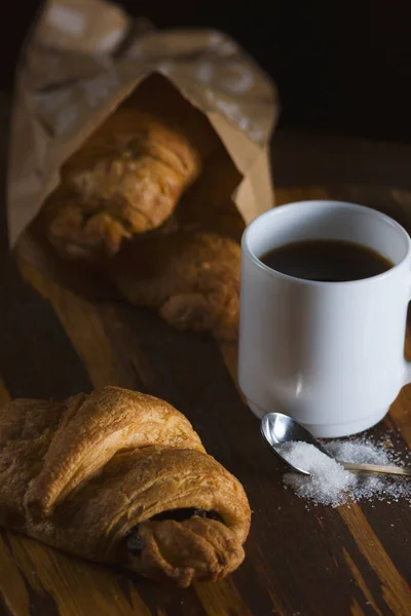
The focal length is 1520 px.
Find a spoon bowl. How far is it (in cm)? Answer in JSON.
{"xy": [287, 433], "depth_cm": 73.1}
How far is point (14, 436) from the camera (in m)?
0.688
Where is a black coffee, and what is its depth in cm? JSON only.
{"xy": [326, 261], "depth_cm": 74.1}
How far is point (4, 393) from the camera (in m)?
0.777
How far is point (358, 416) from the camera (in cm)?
73.6
